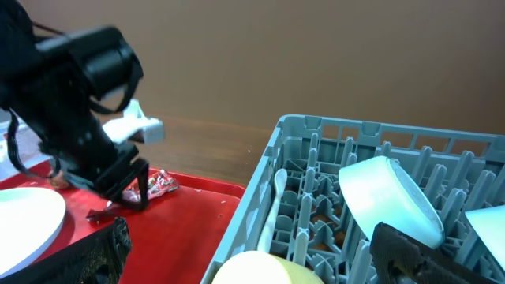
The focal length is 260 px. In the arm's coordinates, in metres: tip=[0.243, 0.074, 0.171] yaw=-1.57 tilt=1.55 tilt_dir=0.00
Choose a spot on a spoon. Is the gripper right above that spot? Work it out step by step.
Spoon: pixel (280, 183)
Spot straight below the gripper: below the picture
Error right in the picture ~ 0.045 m
Error up in the picture ~ 0.237 m
Picture right, in the arm's axes = (cos(yaw), sin(yaw)) = (cos(-1.57), sin(-1.57)) = (0.001, -1.000)
Picture up, in the arm's axes = (-sin(yaw), cos(yaw)) = (1.000, 0.001)
Move = error right * picture right + error up * picture up = 0.045 * (0.001, -1.000) + 0.237 * (1.000, 0.001) = (0.237, -0.045) m
Target = tip + move = (0.243, 0.074) + (0.237, -0.045) = (0.480, 0.029) m
Length of the move = sqrt(0.237**2 + (-0.045)**2) = 0.241 m
Lined up (within 0.02 m)? 0.241 >= 0.02, so no
